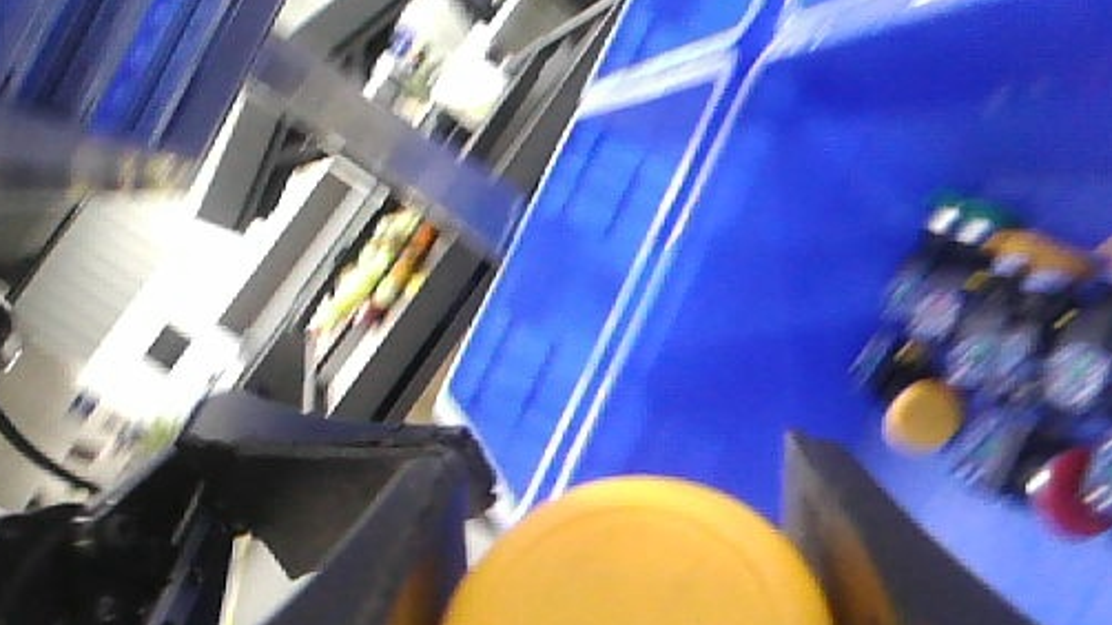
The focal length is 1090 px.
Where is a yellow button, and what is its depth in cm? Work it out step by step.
Pixel: (924, 417)
Opposite edges: (894, 446), (951, 390)
Span in pixels = √((951 − 894)² + (446 − 390)²) = 80 px
Physical span ≈ 4.2 cm
Depth = focal length × physical span / span in pixels = 1090 × 4.2 / 80 = 57.2 cm
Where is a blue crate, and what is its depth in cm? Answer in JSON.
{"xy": [1110, 69], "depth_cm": 43.8}
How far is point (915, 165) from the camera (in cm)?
64.4
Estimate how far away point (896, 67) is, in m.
0.542
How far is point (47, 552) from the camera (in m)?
0.244
